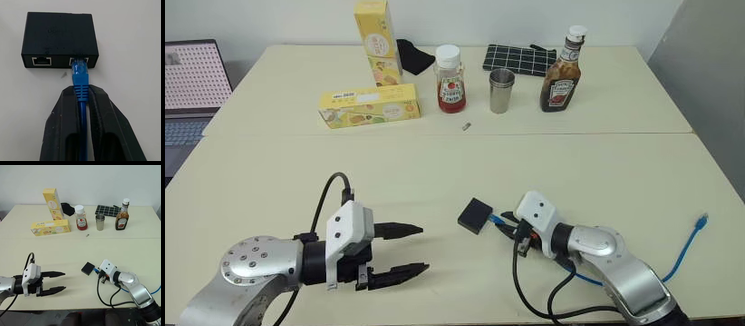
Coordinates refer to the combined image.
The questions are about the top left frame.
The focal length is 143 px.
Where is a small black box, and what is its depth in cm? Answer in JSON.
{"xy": [60, 39], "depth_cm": 10.3}
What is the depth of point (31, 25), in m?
0.11
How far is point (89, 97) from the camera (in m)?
0.08
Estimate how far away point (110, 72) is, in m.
0.12
